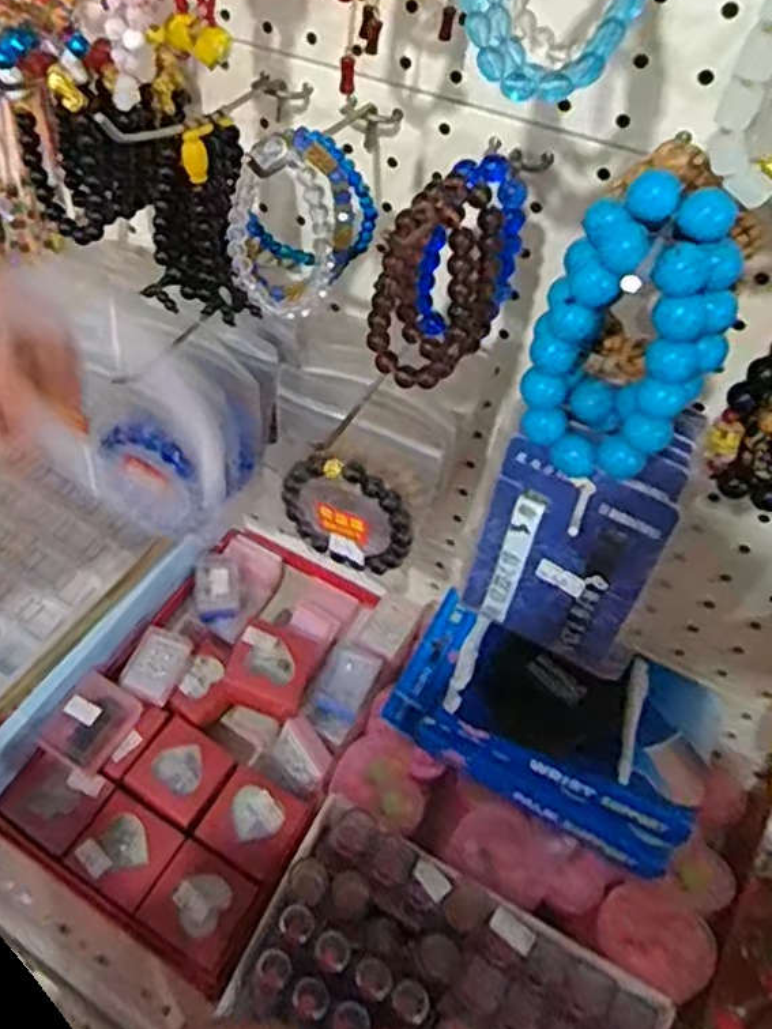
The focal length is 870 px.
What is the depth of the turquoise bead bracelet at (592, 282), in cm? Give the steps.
Endpoints: (681, 181), (563, 474)
Actual size ≈ 11.1 cm
Size in the image = √((681 − 563)² + (474 − 181)²) = 316 px
Distance = focal length × actual size / size in the image = 870 × 11.1 / 316 = 30.6 cm
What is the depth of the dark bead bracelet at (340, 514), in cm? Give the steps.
Endpoints: (287, 472), (408, 556)
Actual size ≈ 7.7 cm
Size in the image = √((408 − 287)² + (556 − 472)²) = 147 px
Distance = focal length × actual size / size in the image = 870 × 7.7 / 147 = 45.6 cm
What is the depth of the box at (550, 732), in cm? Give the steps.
Endpoints: (417, 641), (702, 802)
Actual size ≈ 19.1 cm
Size in the image = √((702 − 417)² + (802 − 641)²) = 327 px
Distance = focal length × actual size / size in the image = 870 × 19.1 / 327 = 50.8 cm
